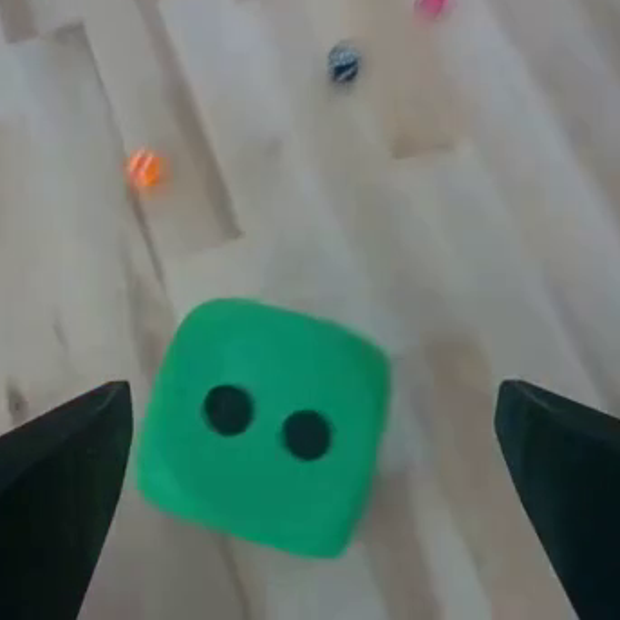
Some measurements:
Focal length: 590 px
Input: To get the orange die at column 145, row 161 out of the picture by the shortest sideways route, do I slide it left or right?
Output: left
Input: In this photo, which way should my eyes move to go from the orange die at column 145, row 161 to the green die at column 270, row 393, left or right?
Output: right
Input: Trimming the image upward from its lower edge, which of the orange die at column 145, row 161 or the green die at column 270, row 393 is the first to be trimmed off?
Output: the green die
